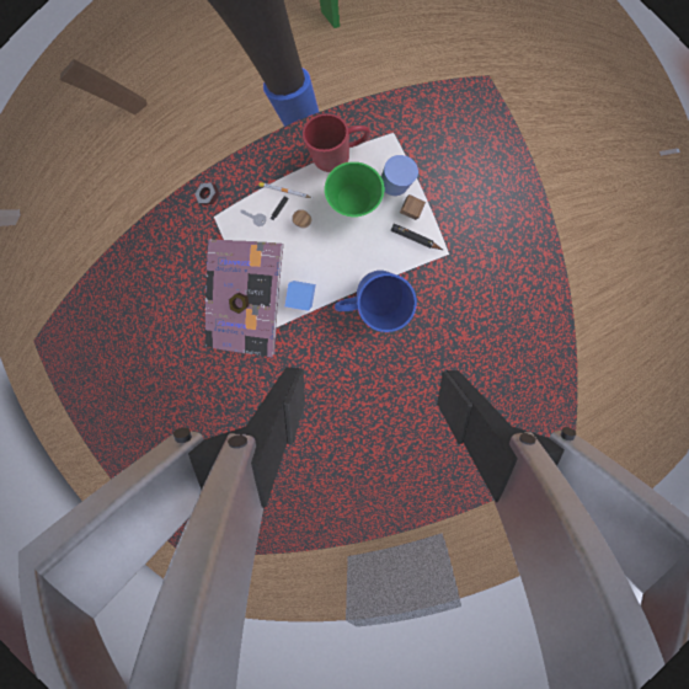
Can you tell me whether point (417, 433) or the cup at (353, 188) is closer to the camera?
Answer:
cup at (353, 188)
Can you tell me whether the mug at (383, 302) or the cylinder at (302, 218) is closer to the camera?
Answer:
cylinder
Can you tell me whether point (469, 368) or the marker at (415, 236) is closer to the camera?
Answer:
marker at (415, 236)
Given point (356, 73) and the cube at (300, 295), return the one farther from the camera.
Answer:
point (356, 73)
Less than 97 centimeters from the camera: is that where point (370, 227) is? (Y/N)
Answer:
Y.
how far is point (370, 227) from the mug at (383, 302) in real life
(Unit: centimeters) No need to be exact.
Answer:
13
